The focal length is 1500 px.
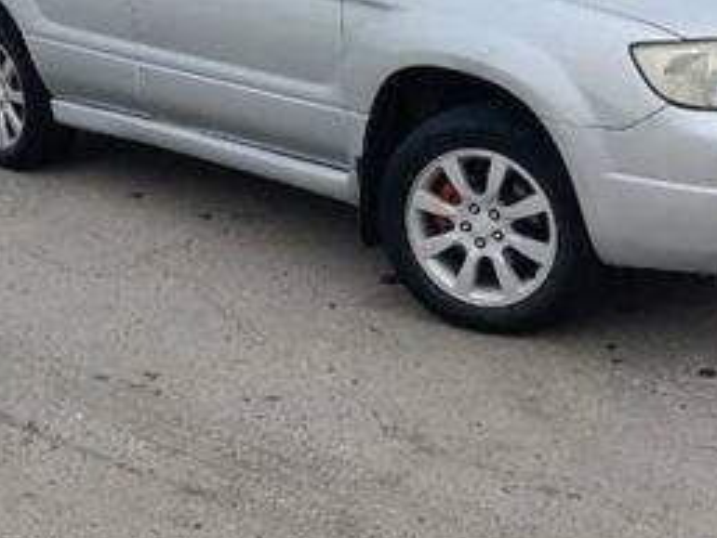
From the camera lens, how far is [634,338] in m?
4.60

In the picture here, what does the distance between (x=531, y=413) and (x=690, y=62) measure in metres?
1.06

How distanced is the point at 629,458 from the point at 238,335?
1.40 metres

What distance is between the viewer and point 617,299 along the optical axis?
16.1 ft

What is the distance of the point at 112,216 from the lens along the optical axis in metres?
5.98

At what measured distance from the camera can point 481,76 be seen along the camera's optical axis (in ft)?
14.5

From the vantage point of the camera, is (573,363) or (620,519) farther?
(573,363)

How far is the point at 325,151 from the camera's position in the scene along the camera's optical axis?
5041 mm

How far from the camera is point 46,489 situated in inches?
150

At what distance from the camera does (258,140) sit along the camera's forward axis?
531 cm

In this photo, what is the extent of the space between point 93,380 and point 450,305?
1109 mm

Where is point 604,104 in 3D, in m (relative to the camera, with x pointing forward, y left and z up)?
(4.16, -0.69, 0.46)

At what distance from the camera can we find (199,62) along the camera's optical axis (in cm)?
539

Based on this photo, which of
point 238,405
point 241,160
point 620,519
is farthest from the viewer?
point 241,160

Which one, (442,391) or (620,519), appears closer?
(620,519)

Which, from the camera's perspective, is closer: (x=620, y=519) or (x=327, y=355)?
(x=620, y=519)

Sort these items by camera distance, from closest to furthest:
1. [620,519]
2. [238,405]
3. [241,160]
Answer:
[620,519]
[238,405]
[241,160]

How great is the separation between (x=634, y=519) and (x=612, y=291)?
1503mm

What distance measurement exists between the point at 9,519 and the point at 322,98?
1868 millimetres

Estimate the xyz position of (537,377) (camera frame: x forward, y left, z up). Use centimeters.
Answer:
(436, -52, -31)

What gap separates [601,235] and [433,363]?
63 centimetres

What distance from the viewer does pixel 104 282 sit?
5.25 metres

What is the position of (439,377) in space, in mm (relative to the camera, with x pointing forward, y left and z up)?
(4382, -235, -311)
